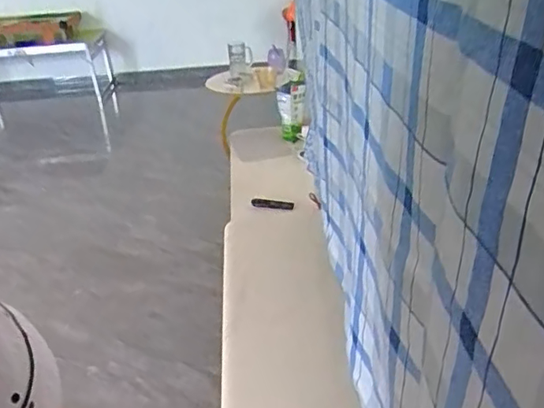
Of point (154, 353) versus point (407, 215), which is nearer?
point (407, 215)

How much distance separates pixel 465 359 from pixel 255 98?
87.92 inches

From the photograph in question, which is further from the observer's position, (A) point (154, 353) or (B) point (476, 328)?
(A) point (154, 353)

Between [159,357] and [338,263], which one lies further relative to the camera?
[159,357]

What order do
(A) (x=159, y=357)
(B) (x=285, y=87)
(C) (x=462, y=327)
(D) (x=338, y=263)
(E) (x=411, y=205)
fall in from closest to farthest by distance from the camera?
(C) (x=462, y=327), (E) (x=411, y=205), (D) (x=338, y=263), (A) (x=159, y=357), (B) (x=285, y=87)

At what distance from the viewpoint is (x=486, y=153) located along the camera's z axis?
26.9 cm

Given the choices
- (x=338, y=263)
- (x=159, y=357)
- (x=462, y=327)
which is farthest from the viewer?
(x=159, y=357)

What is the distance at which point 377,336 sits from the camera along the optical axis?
637 millimetres

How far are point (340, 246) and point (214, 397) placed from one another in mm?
792

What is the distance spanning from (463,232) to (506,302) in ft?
0.20

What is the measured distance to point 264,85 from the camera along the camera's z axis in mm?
2452

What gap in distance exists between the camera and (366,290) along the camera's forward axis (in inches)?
26.51

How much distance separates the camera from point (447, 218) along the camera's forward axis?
350 millimetres

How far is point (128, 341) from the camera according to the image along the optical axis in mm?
1804

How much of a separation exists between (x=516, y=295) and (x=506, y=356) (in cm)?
3.5

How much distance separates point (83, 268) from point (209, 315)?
57.9cm

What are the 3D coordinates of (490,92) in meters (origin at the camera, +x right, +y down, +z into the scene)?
(0.112, -0.057, 0.267)

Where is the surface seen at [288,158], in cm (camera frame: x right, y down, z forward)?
(6.5, -17.5, 200.3)

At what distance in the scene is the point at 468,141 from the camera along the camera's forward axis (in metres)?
0.30

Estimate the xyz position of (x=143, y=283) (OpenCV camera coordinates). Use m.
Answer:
(-0.521, 0.322, 2.114)

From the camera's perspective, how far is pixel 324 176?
1036 mm

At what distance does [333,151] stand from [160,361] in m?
1.07

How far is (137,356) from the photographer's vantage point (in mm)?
1718
